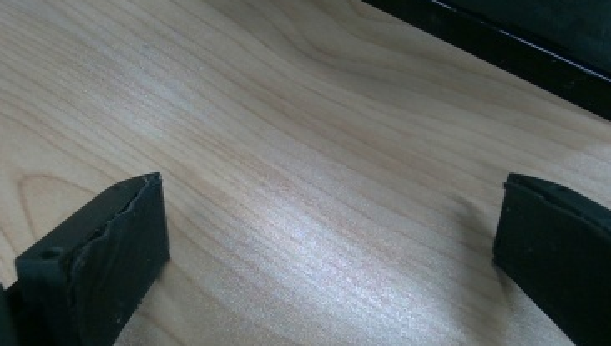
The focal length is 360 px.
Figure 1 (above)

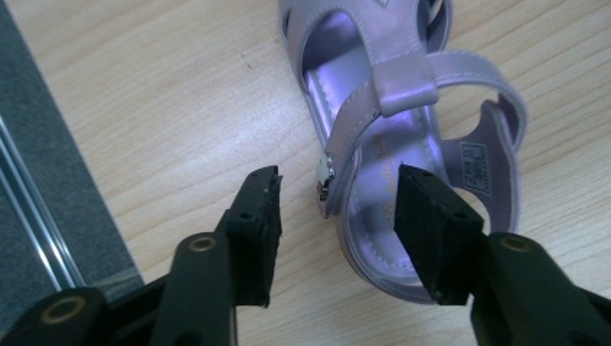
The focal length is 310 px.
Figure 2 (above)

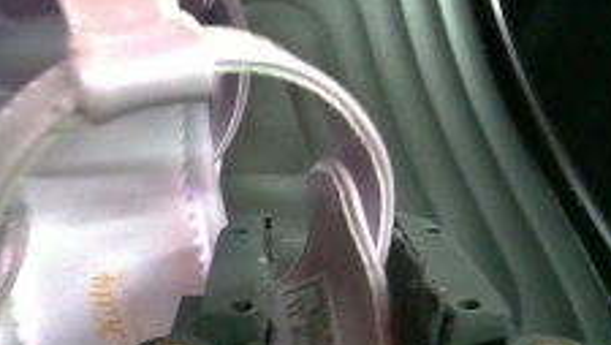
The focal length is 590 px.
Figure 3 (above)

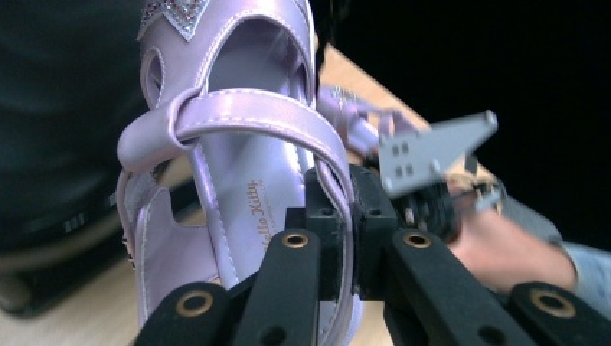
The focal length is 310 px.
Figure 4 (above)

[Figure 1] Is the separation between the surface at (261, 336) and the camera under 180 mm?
yes
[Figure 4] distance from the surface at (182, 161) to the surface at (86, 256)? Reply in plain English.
I get 118 mm.
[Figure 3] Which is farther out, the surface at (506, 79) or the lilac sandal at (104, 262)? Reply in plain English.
The farther one is the surface at (506, 79).
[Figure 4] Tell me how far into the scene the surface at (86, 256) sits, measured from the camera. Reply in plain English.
Somewhere near 220 mm.
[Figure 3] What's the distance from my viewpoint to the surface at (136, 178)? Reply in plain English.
The depth is 99 mm.
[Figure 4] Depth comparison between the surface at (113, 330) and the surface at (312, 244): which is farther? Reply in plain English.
It's the surface at (113, 330).
